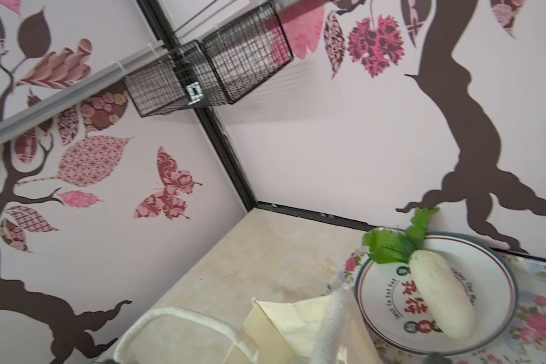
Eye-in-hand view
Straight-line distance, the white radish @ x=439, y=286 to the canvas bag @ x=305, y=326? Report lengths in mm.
Roughly 180 mm
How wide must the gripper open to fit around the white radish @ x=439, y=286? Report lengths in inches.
Roughly 2.0 in
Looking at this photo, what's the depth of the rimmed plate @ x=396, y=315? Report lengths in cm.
Roughly 42.7 cm
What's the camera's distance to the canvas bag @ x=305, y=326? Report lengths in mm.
Roughly 352 mm
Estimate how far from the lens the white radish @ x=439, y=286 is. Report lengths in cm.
Roughly 38.6 cm
